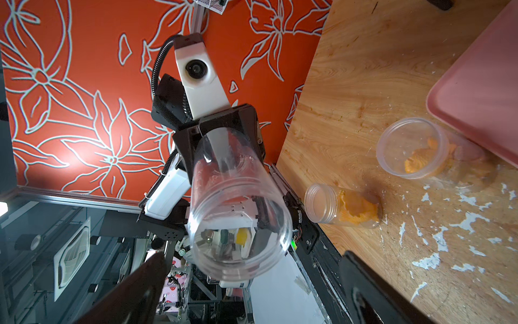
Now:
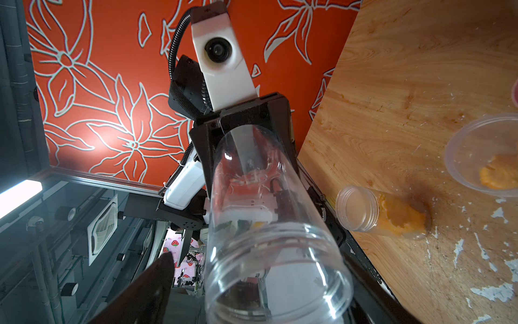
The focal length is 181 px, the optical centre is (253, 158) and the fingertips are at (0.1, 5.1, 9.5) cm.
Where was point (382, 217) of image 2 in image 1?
[342, 209]
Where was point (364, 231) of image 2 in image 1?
[328, 222]
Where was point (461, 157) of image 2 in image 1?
[389, 152]
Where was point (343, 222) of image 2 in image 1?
[311, 217]
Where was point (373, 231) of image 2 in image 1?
[336, 223]
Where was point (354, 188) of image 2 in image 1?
[318, 186]
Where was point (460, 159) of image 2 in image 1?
[388, 154]
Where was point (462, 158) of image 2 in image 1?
[390, 153]
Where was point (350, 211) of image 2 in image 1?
[316, 206]
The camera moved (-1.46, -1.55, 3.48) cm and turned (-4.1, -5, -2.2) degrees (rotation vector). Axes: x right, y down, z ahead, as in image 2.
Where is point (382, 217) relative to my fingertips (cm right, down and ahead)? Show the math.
Match in image 1: (342, 209)
Lens distortion: small
Corrected for the turn = (342, 209) rotated by (4.1, 5, 2.2) degrees = (359, 201)
Parallax in x = 359 - 382 = -23 px
Pixels from centre = 359 - 253 = 106 px
Depth = (focal length · move right - pixels from centre · move ahead) / parallax = (181 · (-1.46) - 106 · 3.48) / (-23) = (-264.26 - 368.88) / (-23) = -633.14 / (-23) = 27.5 cm
Right of the camera ≈ 19.7 cm
Down from the camera ≈ 8.4 cm
From the fingertips = (right, down, depth) - fingertips = (19.7, 8.4, 27.5) - (0.1, 5.1, 9.5) = (19.6, 3.3, 18.0) cm
Between the fingers? no
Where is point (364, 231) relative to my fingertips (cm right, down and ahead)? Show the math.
Match in image 1: (328, 222)
Lens distortion: small
Corrected for the turn = (328, 222) rotated by (4.1, 5, 2.2) degrees = (343, 213)
Parallax in x = 343 - 364 = -21 px
Pixels from centre = 343 - 253 = 90 px
Depth = (focal length · move right - pixels from centre · move ahead) / parallax = (181 · (-1.46) - 90 · 3.48) / (-21) = (-264.26 - 313.2) / (-21) = -577.46 / (-21) = 27.5 cm
Right of the camera ≈ 16.9 cm
Down from the camera ≈ 10.4 cm
From the fingertips = (right, down, depth) - fingertips = (16.9, 10.4, 27.5) - (0.1, 5.1, 9.5) = (16.8, 5.3, 18.0) cm
Between the fingers? no
